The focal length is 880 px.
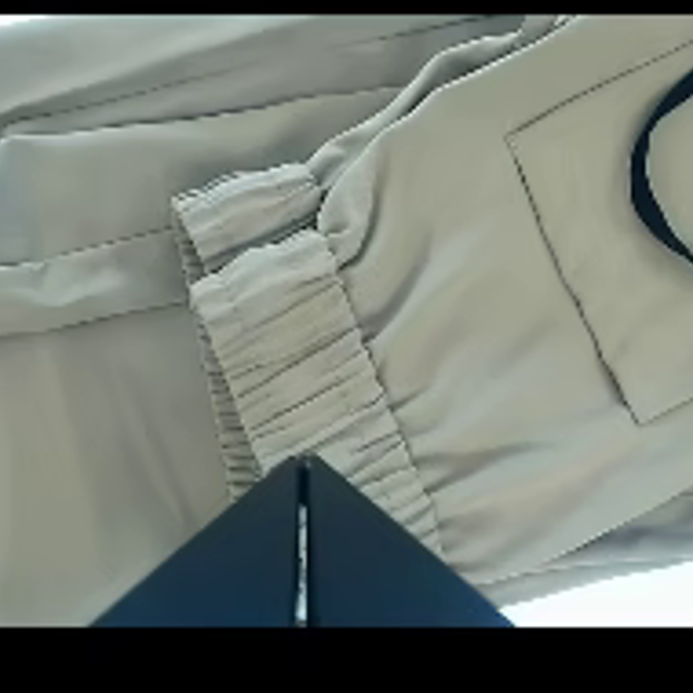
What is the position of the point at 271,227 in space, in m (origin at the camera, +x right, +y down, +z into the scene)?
(-0.028, -0.045, 0.333)

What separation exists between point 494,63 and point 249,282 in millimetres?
126

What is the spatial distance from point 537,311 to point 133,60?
0.630ft

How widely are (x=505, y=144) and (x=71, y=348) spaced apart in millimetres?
192

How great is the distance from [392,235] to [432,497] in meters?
0.100

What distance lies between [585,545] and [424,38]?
0.726ft

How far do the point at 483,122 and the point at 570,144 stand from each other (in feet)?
0.113

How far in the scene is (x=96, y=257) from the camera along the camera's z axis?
13.97 inches

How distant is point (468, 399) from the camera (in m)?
0.339

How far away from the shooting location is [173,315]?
1.185ft

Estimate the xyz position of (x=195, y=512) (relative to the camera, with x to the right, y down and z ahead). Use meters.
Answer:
(-0.064, 0.070, 0.366)

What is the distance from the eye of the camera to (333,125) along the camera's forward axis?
1.193 ft

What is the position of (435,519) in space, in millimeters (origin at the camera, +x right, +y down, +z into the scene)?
(33, 64, 325)

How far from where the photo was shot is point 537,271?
344 millimetres

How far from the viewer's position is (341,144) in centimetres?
35.3

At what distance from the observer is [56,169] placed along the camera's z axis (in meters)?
0.351

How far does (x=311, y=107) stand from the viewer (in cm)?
36.2

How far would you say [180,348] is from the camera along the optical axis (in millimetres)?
362
